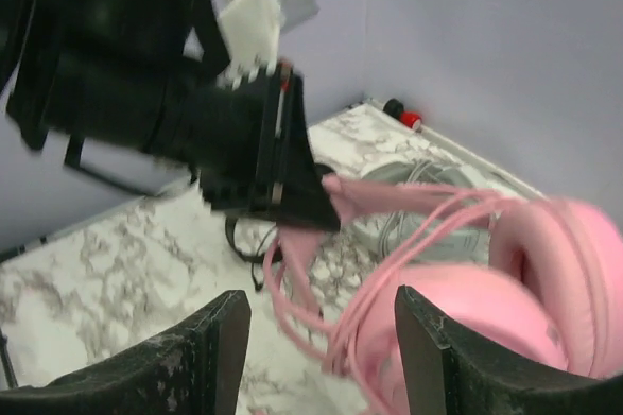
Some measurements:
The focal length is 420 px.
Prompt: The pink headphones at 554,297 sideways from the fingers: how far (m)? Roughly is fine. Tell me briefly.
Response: Looks like 0.11 metres to the right.

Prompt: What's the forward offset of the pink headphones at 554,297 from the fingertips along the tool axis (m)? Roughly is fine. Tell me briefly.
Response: The pink headphones at 554,297 is 0.03 metres ahead.

